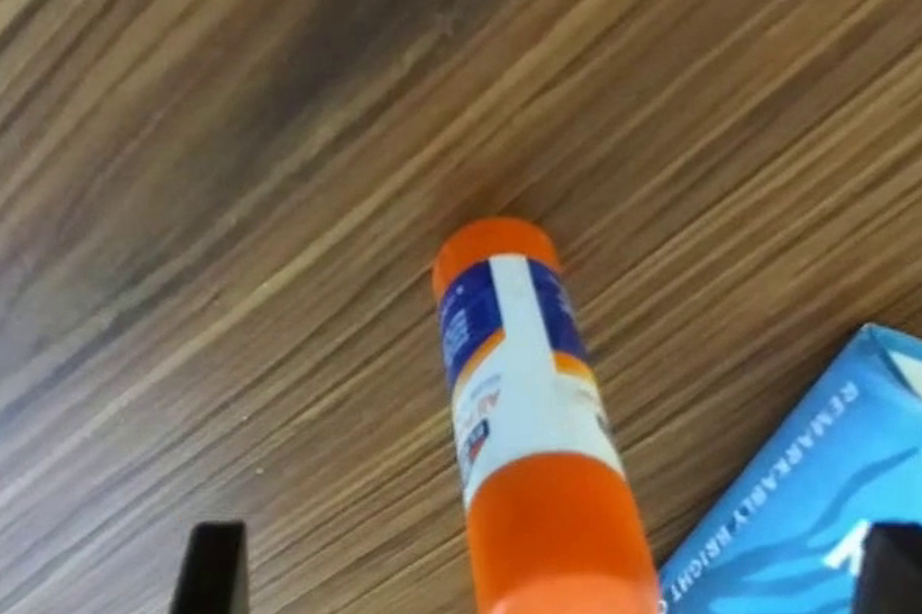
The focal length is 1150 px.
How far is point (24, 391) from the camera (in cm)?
27.3
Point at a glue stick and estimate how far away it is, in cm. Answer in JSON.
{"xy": [521, 388], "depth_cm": 19.7}
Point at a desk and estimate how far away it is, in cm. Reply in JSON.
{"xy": [3, 296], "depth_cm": 25.7}
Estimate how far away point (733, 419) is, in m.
0.282
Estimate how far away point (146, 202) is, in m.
0.242
